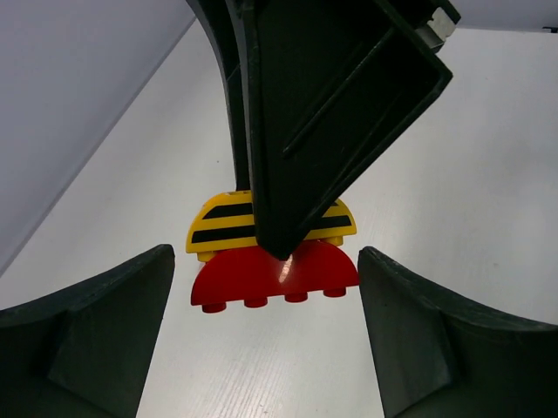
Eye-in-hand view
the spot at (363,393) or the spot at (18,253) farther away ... the spot at (18,253)
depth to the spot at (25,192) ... 52 centimeters
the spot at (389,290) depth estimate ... 11 centimeters
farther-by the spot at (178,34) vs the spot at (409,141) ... 25 centimeters
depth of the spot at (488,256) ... 35 centimeters
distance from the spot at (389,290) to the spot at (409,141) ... 39 centimeters
